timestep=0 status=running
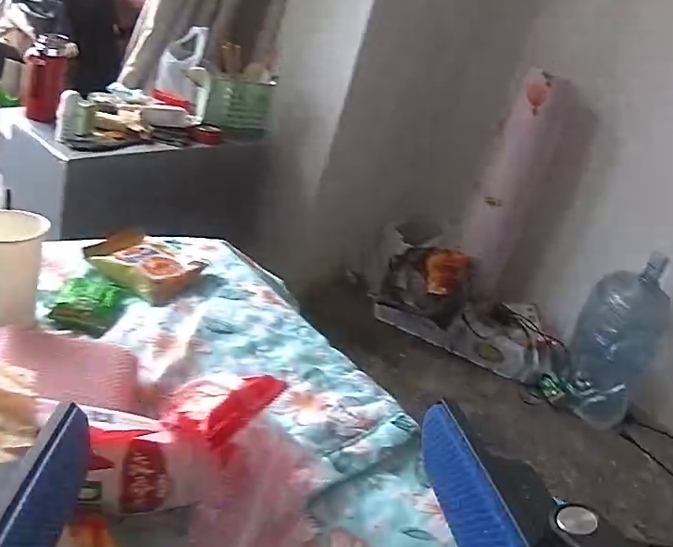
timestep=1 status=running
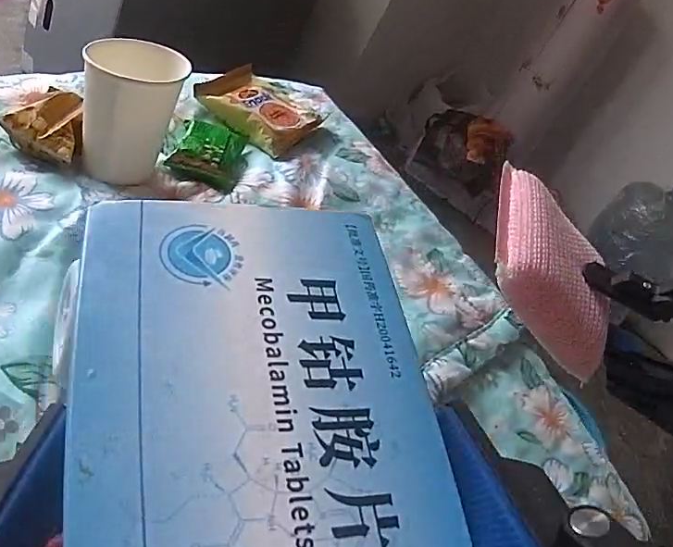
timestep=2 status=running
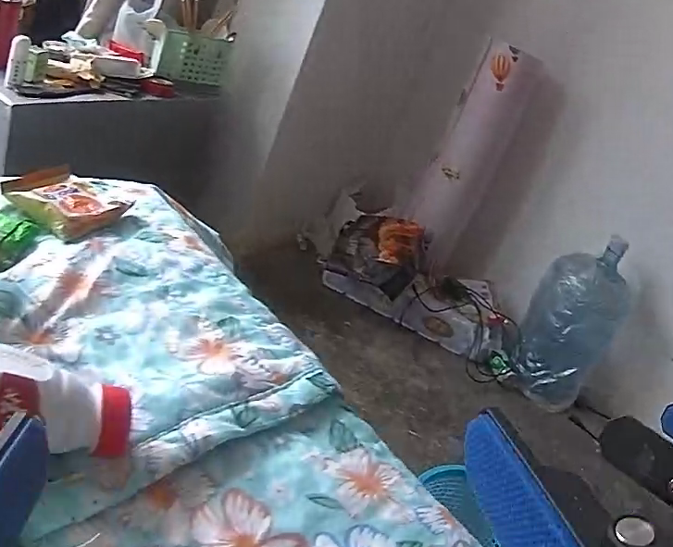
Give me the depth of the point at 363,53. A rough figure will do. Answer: 1500 mm
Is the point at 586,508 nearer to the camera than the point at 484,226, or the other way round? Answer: the point at 586,508
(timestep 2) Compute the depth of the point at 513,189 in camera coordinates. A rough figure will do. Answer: 1716 mm
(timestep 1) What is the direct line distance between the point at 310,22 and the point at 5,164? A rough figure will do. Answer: 1289 mm
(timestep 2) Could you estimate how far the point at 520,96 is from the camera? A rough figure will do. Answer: 1482 mm
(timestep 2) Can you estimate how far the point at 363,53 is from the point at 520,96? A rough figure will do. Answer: 456 mm
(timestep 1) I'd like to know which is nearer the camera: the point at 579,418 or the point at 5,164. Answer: the point at 5,164
